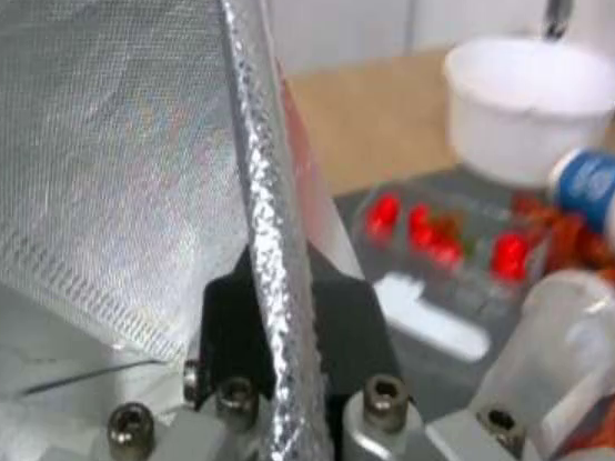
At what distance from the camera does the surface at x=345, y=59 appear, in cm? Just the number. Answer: 150.1
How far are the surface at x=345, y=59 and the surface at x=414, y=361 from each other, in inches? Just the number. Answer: 42.4
